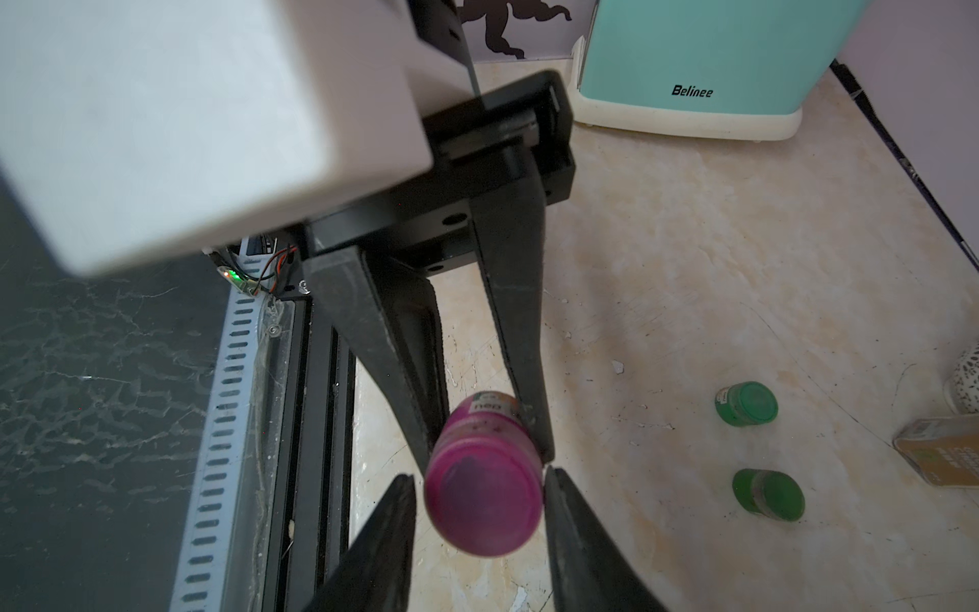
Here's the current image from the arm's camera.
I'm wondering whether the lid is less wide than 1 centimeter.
no
